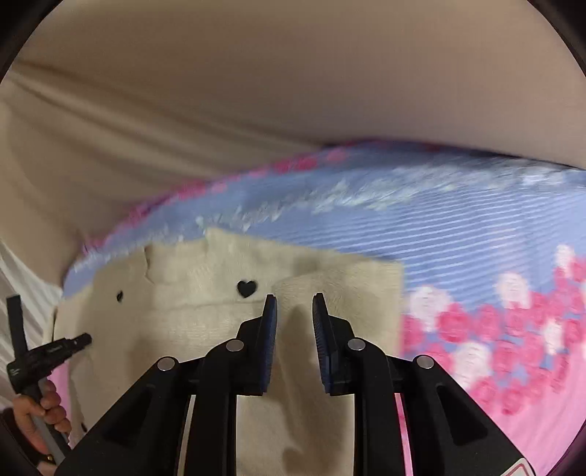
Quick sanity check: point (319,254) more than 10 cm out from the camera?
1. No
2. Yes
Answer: 2. Yes
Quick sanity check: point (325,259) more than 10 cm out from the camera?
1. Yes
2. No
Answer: 1. Yes
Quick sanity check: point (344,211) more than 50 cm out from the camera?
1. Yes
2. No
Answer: 2. No
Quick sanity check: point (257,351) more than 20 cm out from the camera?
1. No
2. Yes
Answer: 1. No
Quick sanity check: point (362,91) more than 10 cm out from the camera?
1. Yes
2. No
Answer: 1. Yes
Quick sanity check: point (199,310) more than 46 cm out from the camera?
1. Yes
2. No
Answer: 2. No
